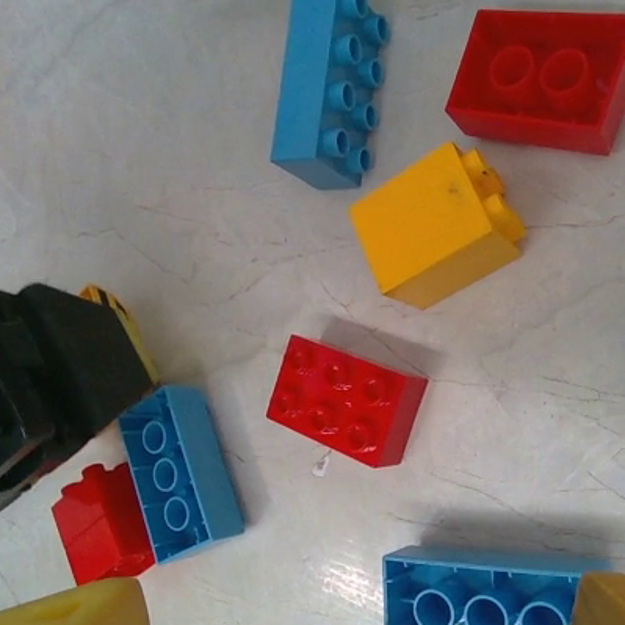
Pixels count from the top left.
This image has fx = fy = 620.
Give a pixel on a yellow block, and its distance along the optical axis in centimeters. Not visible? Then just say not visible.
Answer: (437,223), 17.9 centimeters
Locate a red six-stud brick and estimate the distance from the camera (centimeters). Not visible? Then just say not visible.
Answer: (348,400), 20.5 centimeters
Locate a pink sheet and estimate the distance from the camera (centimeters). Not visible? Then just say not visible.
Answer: not visible
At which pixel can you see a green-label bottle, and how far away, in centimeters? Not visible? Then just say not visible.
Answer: not visible
